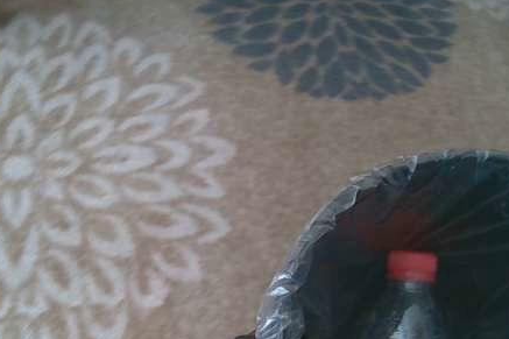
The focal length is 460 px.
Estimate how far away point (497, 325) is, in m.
0.257
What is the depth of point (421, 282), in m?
0.248
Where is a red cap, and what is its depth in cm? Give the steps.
Location: (405, 266)
Endpoints: (387, 265), (437, 267)
Span in pixels = √((437 - 387)² + (267 - 265)²) = 50 px
Physical span ≈ 2.6 cm
Distance = focal length × physical span / span in pixels = 460 × 2.6 / 50 = 23.9 cm
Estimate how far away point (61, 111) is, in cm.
51.5
